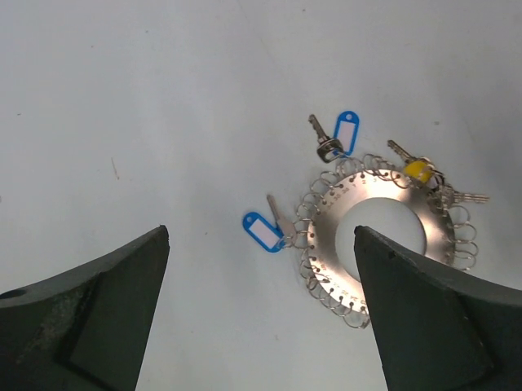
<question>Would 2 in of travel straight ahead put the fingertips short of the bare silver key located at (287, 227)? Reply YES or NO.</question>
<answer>YES.</answer>
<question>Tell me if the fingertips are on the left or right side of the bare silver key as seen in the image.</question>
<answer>left</answer>
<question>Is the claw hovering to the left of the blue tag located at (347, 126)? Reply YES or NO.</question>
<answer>YES.</answer>
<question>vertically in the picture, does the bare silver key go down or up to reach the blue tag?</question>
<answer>up</answer>
